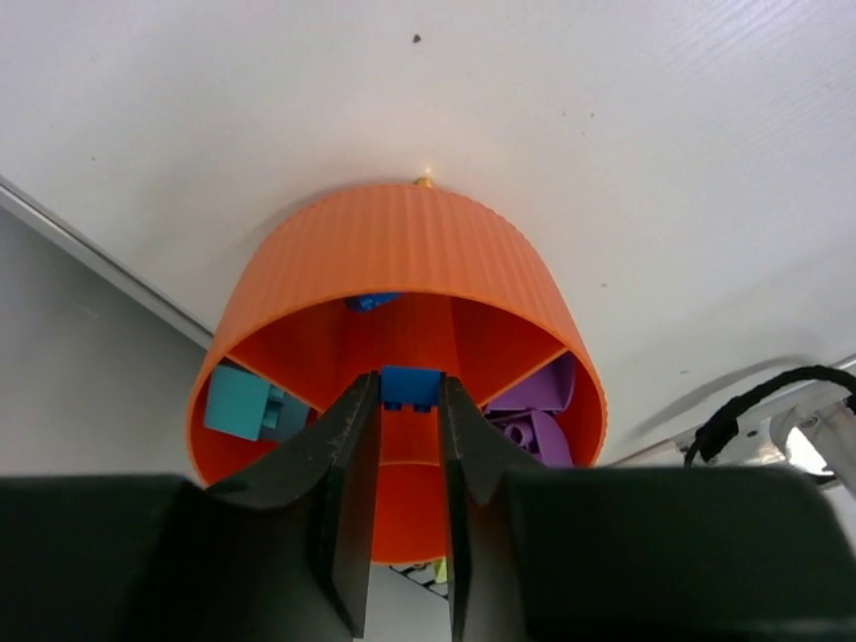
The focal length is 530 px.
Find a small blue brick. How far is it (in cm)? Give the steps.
Location: (409, 387)
Edge pixels: (409, 406), (412, 368)
Size in the image = sqrt((412 - 409)^2 + (406 - 368)^2) = 38 px
Actual size ≈ 1.0 cm
Depth = focal length * actual size / size in the image = 530 * 1.0 / 38 = 13.9 cm
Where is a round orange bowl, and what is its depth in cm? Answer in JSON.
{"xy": [401, 254], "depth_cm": 15.3}
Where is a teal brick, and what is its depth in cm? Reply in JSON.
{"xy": [246, 404], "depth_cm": 17.1}
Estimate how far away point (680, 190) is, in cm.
23.1
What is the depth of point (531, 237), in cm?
24.2
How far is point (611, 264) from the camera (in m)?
0.25
